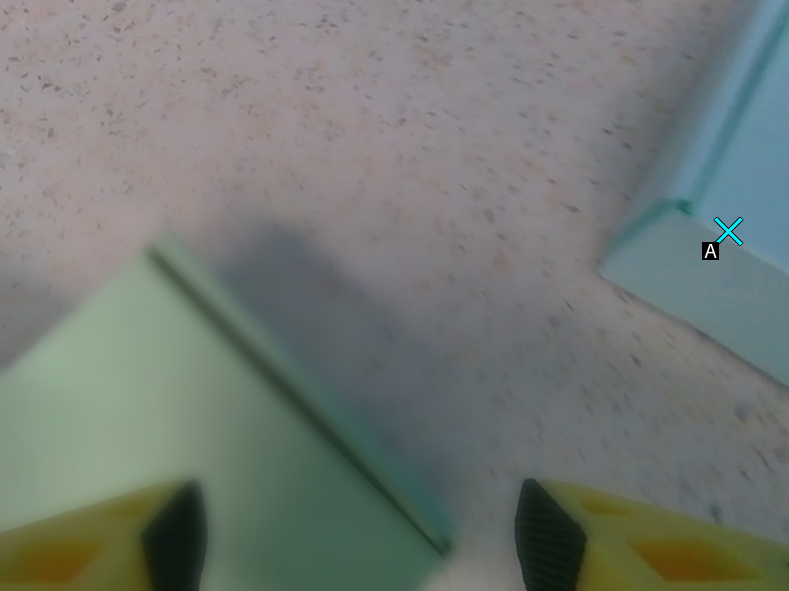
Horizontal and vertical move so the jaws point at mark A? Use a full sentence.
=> The sideways and vertical offset from the gripper's axis to mark A is 9.1 cm to the right and 2.9 cm up.
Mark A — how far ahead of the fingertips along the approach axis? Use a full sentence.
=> Mark A lies ahead of the gripper tips, along the gripper axis, by 6.1 cm.
